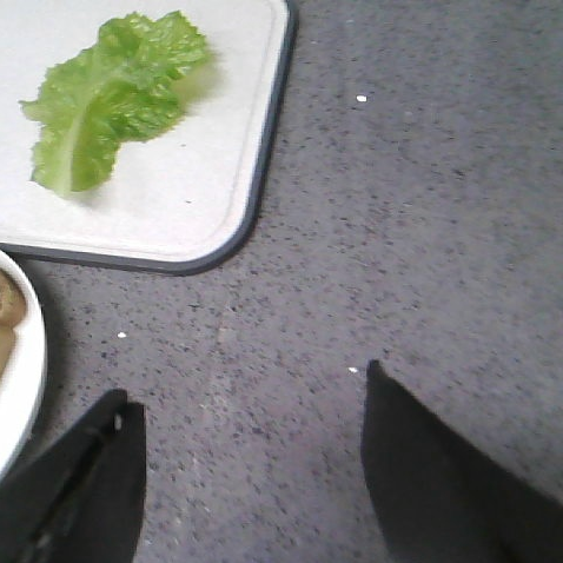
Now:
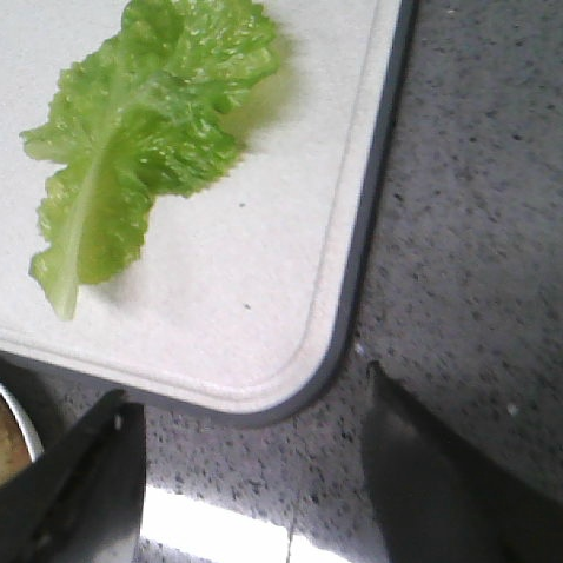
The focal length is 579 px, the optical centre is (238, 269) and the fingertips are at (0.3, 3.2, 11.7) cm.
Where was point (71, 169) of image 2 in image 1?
[59, 123]
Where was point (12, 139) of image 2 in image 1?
[6, 111]
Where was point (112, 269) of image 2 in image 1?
[91, 183]
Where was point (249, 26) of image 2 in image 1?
[188, 38]
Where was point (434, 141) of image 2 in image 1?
[305, 111]
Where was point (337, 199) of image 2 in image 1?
[246, 140]
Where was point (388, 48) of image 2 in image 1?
[276, 59]
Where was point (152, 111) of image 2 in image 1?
[123, 82]
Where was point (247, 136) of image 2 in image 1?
[186, 106]
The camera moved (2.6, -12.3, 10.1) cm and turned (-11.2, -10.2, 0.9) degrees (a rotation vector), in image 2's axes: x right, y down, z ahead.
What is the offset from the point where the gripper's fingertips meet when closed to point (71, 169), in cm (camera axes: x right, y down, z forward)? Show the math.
Match in image 1: (59, 123)
Lens distortion: small
With the camera's turn undone = (59, 123) rotated by (11.2, 10.2, -0.9) degrees = (156, 5)
Shift in y = 5 - 169 = -164 px
Pixels from centre = 5 - 269 = -264 px
Depth = (focal length * move down - pixels from centre * move ahead) / shift = (579 * (-12.3) - (-264) * 10.1) / (-164) = (-7121.7 - (-2666.4)) / (-164) = -4455.3 / (-164) = 27.2 cm
Right of the camera = (x - centre x) * depth / focal length = (71 - 238) * 27.2 / 579 = -7.8 cm
Down from the camera = (y - centre y) * depth / focal length = (169 - 269) * 27.2 / 579 = -4.7 cm
Offset = (right, down, depth) - fingertips = (-7.8, -4.7, 27.2) - (0.3, 3.2, 11.7) = (-8.1, -7.9, 15.5) cm
If I closed now, would that point be between the fingertips? no
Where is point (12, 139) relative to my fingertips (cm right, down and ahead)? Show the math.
Match in image 1: (6, 111)
Lens distortion: small
With the camera's turn undone = (6, 111) rotated by (11.2, 10.2, -0.9) degrees = (103, -3)
Shift in y = -3 - 139 = -142 px
Pixels from centre = -3 - 269 = -272 px
Depth = (focal length * move down - pixels from centre * move ahead) / shift = (579 * (-12.3) - (-272) * 10.1) / (-142) = (-7121.7 - (-2747.2)) / (-142) = -4374.5 / (-142) = 30.8 cm
Right of the camera = (x - centre x) * depth / focal length = (12 - 238) * 30.8 / 579 = -12.0 cm
Down from the camera = (y - centre y) * depth / focal length = (139 - 269) * 30.8 / 579 = -6.9 cm
Offset = (right, down, depth) - fingertips = (-12.0, -6.9, 30.8) - (0.3, 3.2, 11.7) = (-12.3, -10.1, 19.1) cm
If I closed now, would that point be between the fingertips? no
